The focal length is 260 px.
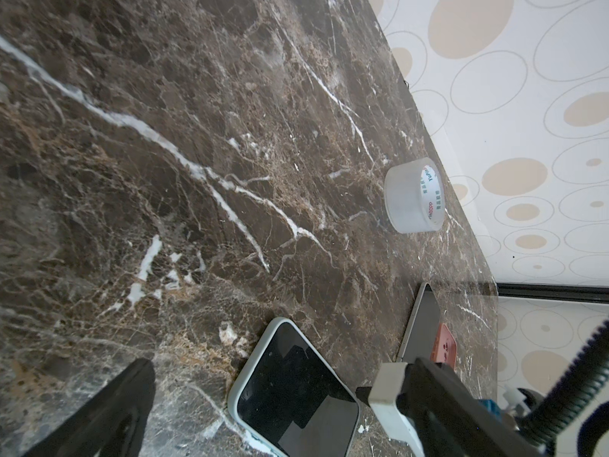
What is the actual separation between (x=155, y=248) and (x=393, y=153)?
1.194 ft

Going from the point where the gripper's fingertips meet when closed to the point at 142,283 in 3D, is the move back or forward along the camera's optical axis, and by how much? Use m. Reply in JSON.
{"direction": "forward", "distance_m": 0.049}

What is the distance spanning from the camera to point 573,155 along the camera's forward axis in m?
0.53

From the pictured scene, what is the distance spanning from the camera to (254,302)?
0.653 ft

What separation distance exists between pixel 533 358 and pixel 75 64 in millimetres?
1071

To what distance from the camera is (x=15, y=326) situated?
10.3 cm

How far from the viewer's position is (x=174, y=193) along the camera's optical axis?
0.528 feet

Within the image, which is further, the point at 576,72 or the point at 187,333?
the point at 576,72

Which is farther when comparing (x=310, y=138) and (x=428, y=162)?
(x=428, y=162)

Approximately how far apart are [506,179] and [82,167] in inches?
29.35

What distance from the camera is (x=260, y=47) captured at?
229 millimetres

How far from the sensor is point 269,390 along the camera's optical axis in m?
0.19

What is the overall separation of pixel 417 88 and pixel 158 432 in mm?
601

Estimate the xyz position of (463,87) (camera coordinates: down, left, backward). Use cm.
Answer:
(-23.8, -28.2, -49.2)

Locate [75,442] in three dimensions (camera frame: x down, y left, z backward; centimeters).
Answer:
(4.7, 5.4, -5.5)

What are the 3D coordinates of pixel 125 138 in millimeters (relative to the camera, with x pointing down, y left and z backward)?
(-51, 107, -143)

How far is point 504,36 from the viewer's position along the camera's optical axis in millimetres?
424

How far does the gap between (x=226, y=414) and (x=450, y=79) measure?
1.902ft

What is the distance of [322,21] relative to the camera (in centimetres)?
30.5

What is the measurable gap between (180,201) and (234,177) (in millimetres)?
47

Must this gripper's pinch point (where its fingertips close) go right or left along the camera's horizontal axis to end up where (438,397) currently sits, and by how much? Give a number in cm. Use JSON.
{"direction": "right", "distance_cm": 5.0}

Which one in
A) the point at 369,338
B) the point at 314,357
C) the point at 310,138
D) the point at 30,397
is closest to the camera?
the point at 30,397

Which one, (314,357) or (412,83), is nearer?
(314,357)

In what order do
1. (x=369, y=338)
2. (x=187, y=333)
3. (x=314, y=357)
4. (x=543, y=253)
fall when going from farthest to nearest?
(x=543, y=253), (x=369, y=338), (x=314, y=357), (x=187, y=333)

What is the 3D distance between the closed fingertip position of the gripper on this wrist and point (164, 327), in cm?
9.5

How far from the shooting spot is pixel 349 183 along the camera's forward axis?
312 mm

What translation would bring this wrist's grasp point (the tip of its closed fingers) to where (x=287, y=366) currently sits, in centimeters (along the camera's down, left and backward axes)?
(5.2, 0.4, -11.0)
